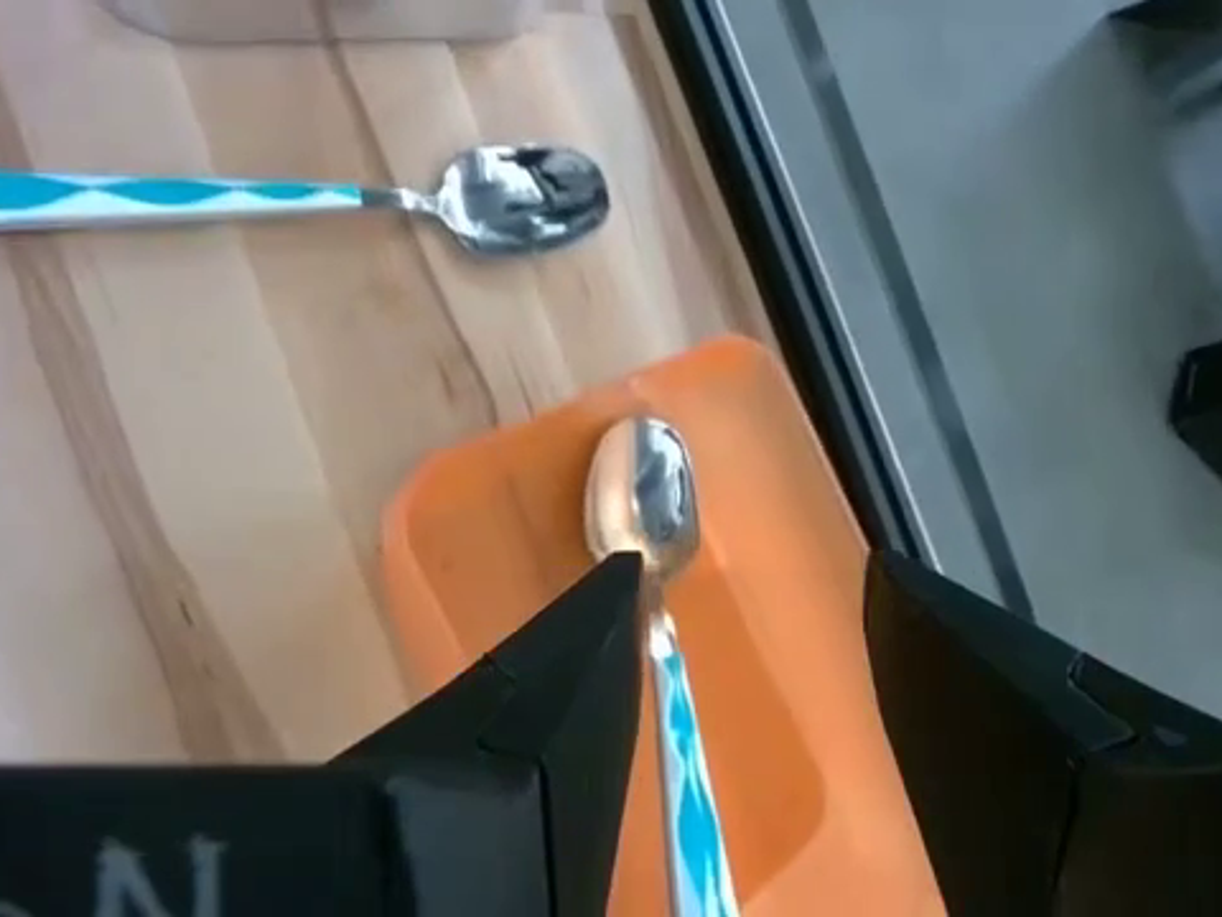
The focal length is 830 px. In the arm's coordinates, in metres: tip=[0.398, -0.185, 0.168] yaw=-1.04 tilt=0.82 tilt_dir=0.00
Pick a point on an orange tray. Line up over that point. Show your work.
Orange tray: pixel (497, 584)
Where the gripper would land: (462, 669)
Error right in the image ≈ 0.008 m
Error up in the image ≈ 0.026 m
Image right, in the arm's axes = (cos(yaw), sin(yaw)) = (cos(-1.04), sin(-1.04)) = (0.506, -0.862)
Image up, in the arm's axes = (-sin(yaw), cos(yaw)) = (0.862, 0.506)
Move = error right × image right + error up × image up = 0.008 × (0.506, -0.862) + 0.026 × (0.862, 0.506) = (0.026, 0.006) m
Goal = tip + move = (0.398, -0.185) + (0.026, 0.006) = (0.424, -0.179) m
Length of the move = √(0.026² + 0.006²) = 0.027 m
Lined up before the move (within 0.02 m)? 0.027 ≥ 0.02, so no
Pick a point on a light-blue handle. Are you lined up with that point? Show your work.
Light-blue handle: pixel (645, 485)
Where the gripper would land: (462, 669)
Error right in the image ≈ 0.048 m
Error up in the image ≈ 0.059 m
Image right, in the arm's axes = (cos(yaw), sin(yaw)) = (cos(-1.04), sin(-1.04)) = (0.506, -0.862)
Image up, in the arm's axes = (-sin(yaw), cos(yaw)) = (0.862, 0.506)
Move = error right × image right + error up × image up = 0.048 × (0.506, -0.862) + 0.059 × (0.862, 0.506) = (0.075, -0.012) m
Goal = tip + move = (0.398, -0.185) + (0.075, -0.012) = (0.473, -0.197) m
Length of the move = √(0.075² + (-0.012)²) = 0.076 m
Lined up (within 0.02 m)? 0.076 ≥ 0.02, so no
